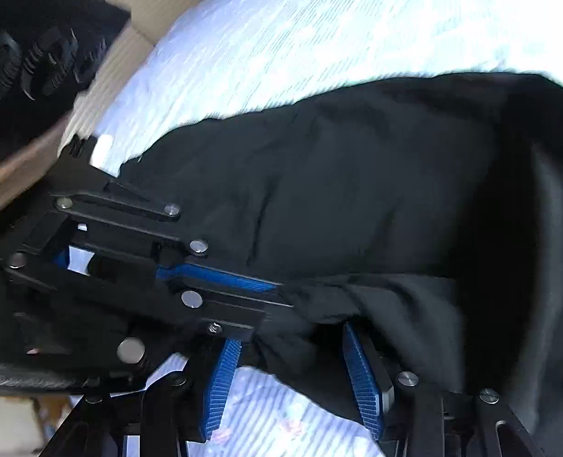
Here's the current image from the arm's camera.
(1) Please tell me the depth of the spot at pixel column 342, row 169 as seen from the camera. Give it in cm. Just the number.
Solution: 18.9
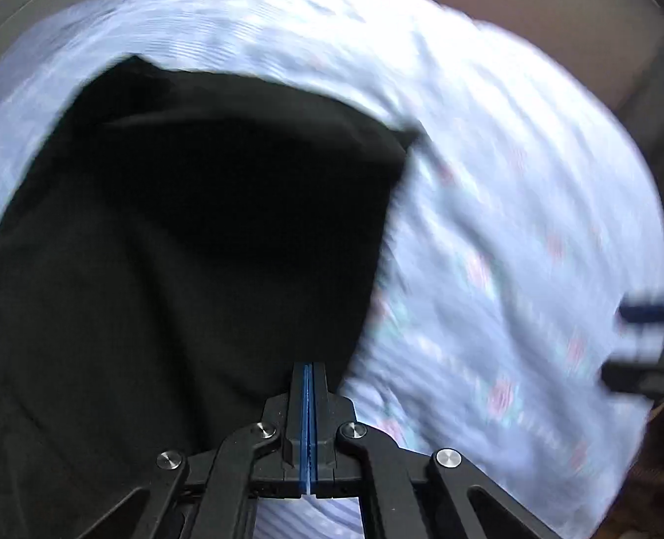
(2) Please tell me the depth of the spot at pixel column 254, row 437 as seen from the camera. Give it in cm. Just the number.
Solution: 6.8
